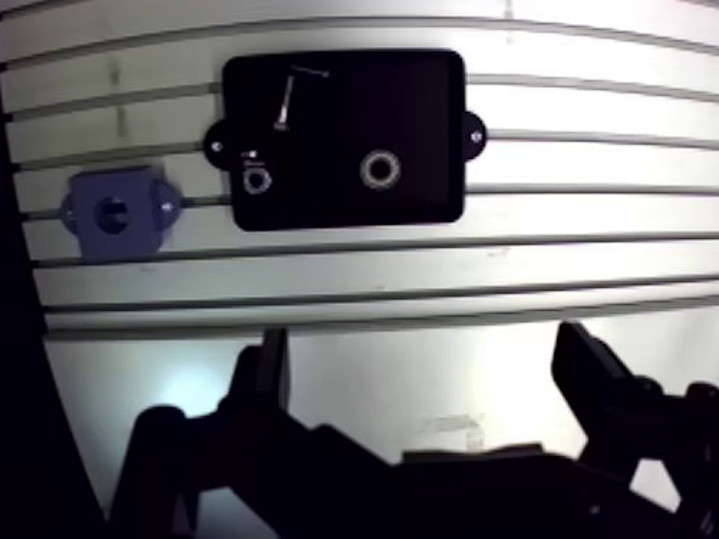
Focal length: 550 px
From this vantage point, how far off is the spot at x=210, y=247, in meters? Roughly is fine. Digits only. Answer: 0.49
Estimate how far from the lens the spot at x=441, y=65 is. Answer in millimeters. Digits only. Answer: 440
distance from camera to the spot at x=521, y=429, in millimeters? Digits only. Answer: 577
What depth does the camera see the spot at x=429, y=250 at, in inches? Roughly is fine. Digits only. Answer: 20
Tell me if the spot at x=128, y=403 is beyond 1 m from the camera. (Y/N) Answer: N
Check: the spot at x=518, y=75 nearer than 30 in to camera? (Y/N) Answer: Y
